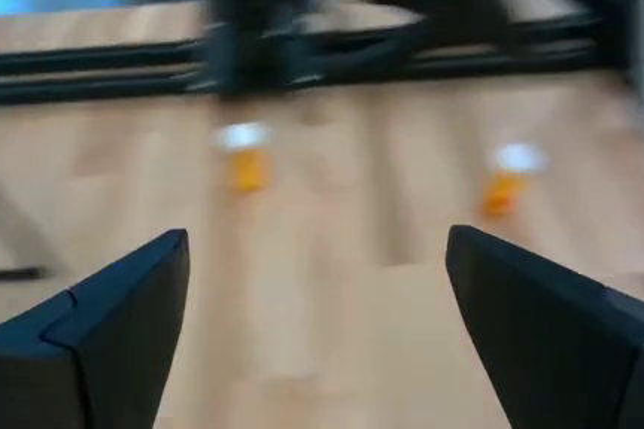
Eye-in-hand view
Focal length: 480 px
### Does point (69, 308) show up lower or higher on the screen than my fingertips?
In the frame, point (69, 308) appears lower than the fingertips.

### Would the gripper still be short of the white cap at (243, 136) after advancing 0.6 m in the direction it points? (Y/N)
N

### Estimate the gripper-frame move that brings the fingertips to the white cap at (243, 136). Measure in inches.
The gripper should go 1.4 in to the left, 2.2 in down and 11.0 in forward.

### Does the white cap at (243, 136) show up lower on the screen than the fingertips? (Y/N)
N.

